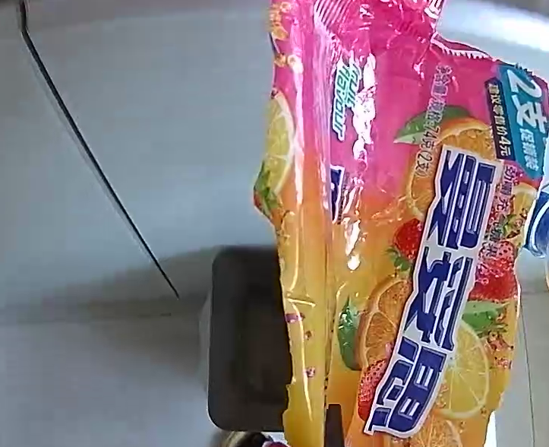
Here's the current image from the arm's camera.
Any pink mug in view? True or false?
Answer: False
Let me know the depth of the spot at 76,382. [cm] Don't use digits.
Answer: Seventy-seven centimetres
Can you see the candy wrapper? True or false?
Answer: True
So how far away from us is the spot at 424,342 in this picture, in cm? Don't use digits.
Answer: Eleven centimetres
